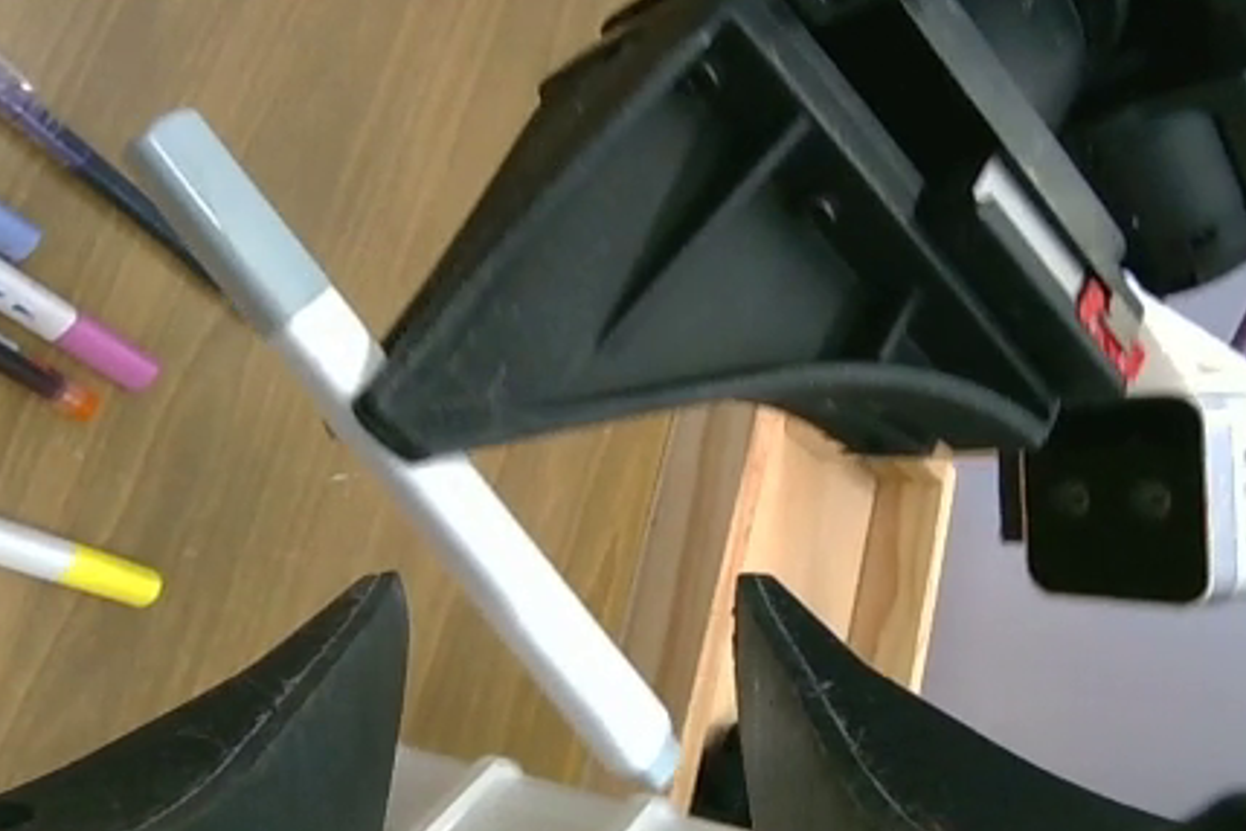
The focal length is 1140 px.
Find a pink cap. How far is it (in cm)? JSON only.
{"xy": [91, 341], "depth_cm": 33.8}
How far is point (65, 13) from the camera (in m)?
0.342
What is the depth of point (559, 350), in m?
0.169
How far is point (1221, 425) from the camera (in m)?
0.216
